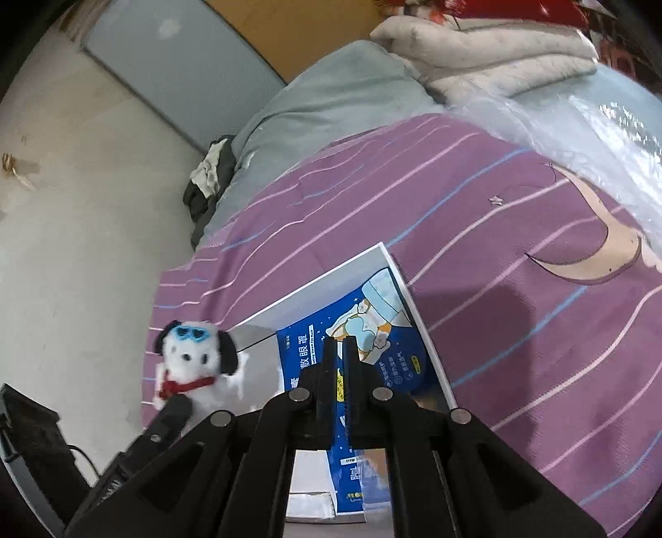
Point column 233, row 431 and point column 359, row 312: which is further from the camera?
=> Point column 359, row 312
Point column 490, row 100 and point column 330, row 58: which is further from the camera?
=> Point column 330, row 58
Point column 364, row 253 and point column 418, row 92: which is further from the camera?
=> Point column 418, row 92
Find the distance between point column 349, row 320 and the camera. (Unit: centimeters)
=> 19.9 centimetres
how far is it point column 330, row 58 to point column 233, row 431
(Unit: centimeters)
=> 79.2 centimetres
